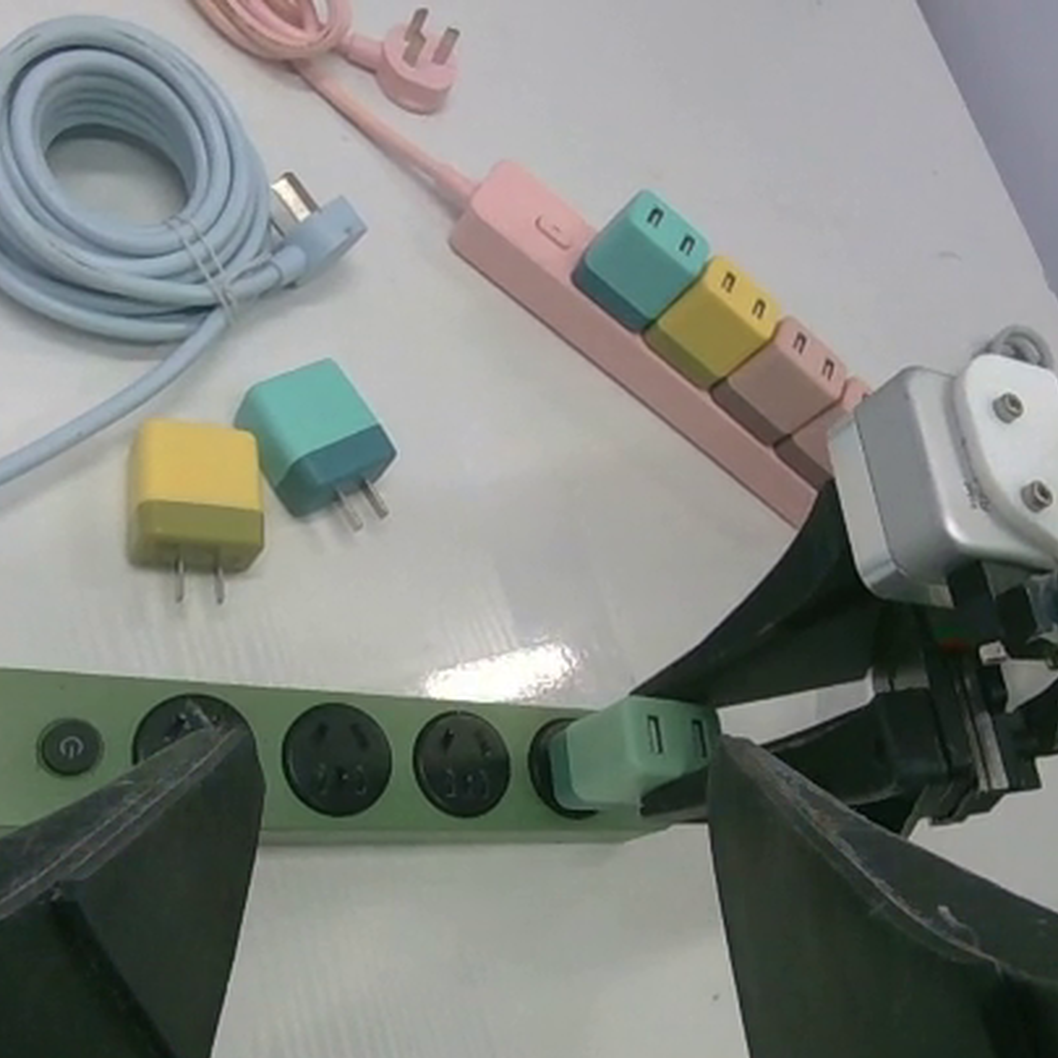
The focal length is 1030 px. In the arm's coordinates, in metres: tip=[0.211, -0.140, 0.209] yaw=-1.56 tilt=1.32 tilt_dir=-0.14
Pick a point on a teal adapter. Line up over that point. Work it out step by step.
Teal adapter: at (641, 262)
Going straight down, the gripper lands at: (169, 901)
Error right in the image ≈ 0.149 m
Error up in the image ≈ 0.270 m
Image right, in the arm's axes = (cos(yaw), sin(yaw)) = (cos(-1.56), sin(-1.56)) = (0.011, -1.000)
Image up, in the arm's axes = (-sin(yaw), cos(yaw)) = (1.000, 0.011)
Move = error right × image right + error up × image up = 0.149 × (0.011, -1.000) + 0.270 × (1.000, 0.011) = (0.272, -0.146) m
New position = tip + move = (0.211, -0.140) + (0.272, -0.146) = (0.483, -0.286) m
Length of the move = √(0.272² + (-0.146)²) = 0.309 m
Lined up before the move (within 0.02 m)? 0.309 ≥ 0.02, so no
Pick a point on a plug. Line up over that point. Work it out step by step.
Plug: at (194, 471)
Going straight down, the gripper lands at: (169, 901)
Error right in the image ≈ -0.016 m (as if seen from straight overhead; perspective puts the point's pixel right of the landing spot)
Error up in the image ≈ 0.135 m
Image right, in the arm's axes = (cos(yaw), sin(yaw)) = (cos(-1.56), sin(-1.56)) = (0.011, -1.000)
Image up, in the arm's axes = (-sin(yaw), cos(yaw)) = (1.000, 0.011)
Move = error right × image right + error up × image up = -0.016 × (0.011, -1.000) + 0.135 × (1.000, 0.011) = (0.135, 0.017) m
New position = tip + move = (0.211, -0.140) + (0.135, 0.017) = (0.346, -0.123) m
Length of the move = √(0.135² + 0.017²) = 0.136 m
Lined up before the move (within 0.02 m)? 0.136 ≥ 0.02, so no
